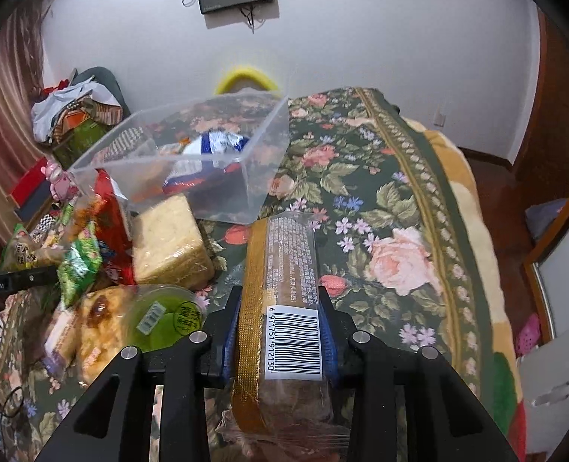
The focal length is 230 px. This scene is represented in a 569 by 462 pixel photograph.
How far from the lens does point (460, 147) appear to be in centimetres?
129.4

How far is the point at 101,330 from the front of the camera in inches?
4.18

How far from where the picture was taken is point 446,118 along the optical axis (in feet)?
3.806

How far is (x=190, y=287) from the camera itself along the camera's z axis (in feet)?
0.500

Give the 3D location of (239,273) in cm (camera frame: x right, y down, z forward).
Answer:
(-3.2, 3.1, 16.5)

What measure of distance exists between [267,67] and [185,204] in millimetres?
1292

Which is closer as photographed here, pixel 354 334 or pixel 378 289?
pixel 354 334

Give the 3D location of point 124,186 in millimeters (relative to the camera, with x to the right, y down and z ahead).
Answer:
(-162, -47, 192)

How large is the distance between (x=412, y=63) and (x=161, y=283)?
1.545 meters

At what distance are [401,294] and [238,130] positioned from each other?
0.274 meters

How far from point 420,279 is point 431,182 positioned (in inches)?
4.60

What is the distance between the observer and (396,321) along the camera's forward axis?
0.124 metres

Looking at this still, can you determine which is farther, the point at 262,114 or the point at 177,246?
the point at 262,114

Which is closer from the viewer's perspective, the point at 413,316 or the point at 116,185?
the point at 413,316

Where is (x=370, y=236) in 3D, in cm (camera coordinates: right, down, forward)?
(6.6, 0.4, 17.0)

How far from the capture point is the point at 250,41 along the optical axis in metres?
0.958

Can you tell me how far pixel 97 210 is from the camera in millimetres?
124

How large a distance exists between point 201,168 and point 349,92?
1.476 feet

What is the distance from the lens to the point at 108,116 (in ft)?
3.452

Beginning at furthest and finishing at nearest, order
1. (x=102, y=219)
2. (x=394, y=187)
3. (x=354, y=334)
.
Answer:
(x=394, y=187) > (x=102, y=219) > (x=354, y=334)

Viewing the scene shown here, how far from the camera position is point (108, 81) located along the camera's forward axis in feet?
3.181

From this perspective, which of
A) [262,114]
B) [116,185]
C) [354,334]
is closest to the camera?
[354,334]

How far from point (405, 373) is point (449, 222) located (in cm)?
16.7
